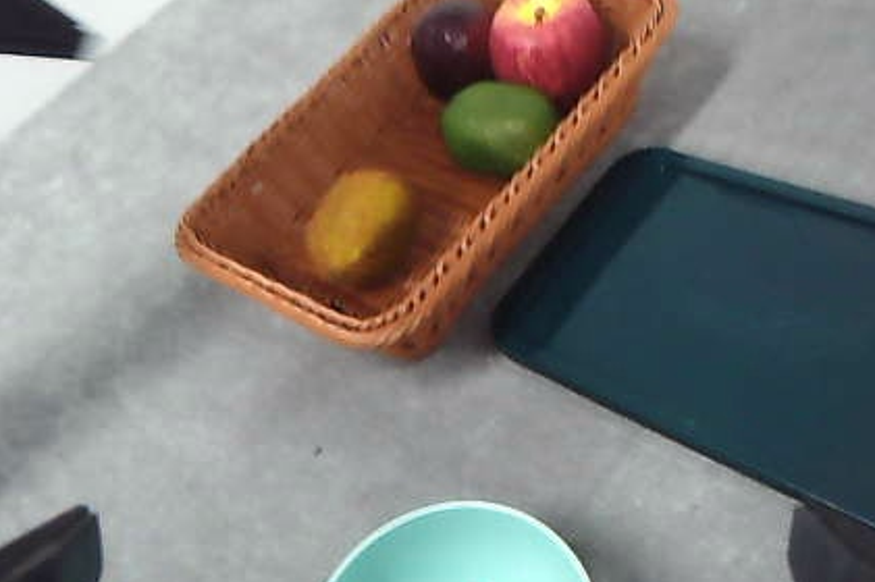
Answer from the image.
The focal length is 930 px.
The off-center distance of the green fruit from the gripper centerline is 29 millimeters right.
Along the gripper's pointing direction, the green fruit lies ahead of the fingertips by 429 millimeters.
